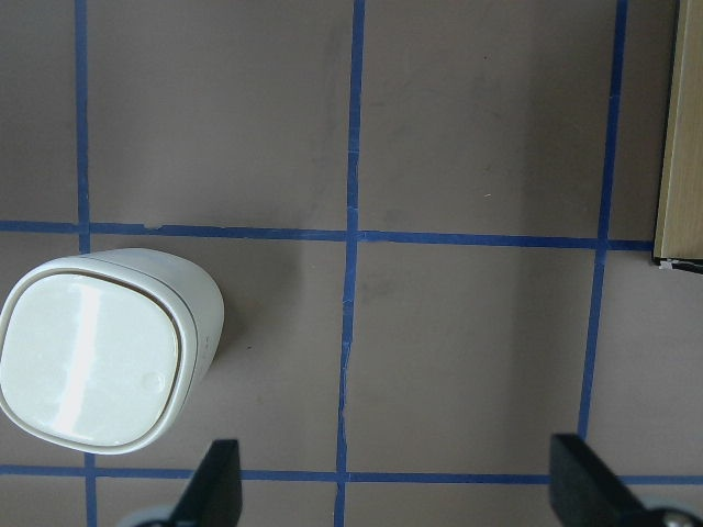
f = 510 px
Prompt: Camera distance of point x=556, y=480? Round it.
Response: Roughly 14 cm.

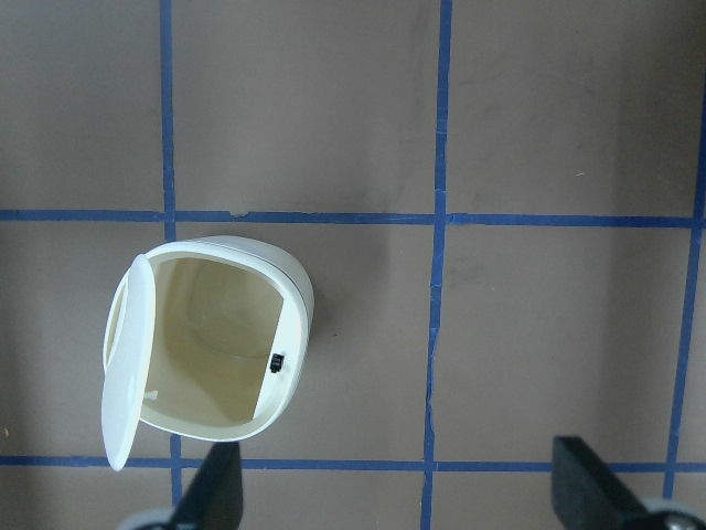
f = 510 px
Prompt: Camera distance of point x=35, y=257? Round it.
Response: Roughly 46 cm.

